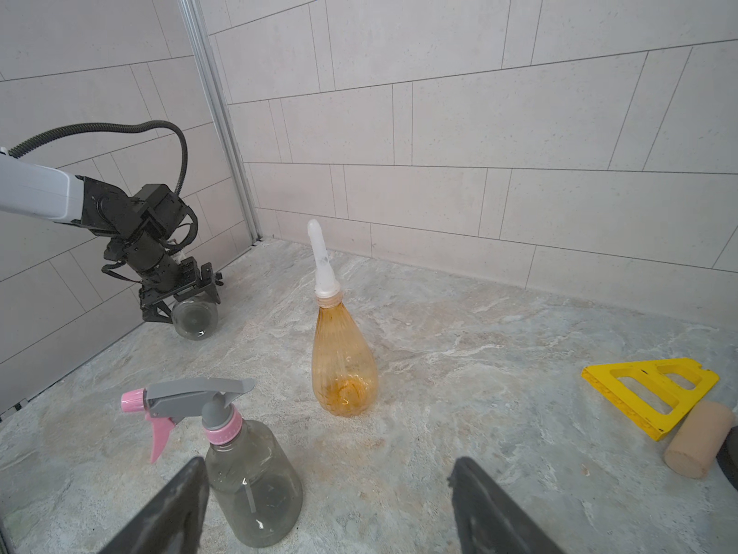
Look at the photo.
Relative to the gripper, the grey-and-pink spray nozzle seen at [172, 400] is on the left.
Looking through the camera, the grey-and-pink spray nozzle seen at [172, 400] is about 24 cm away.
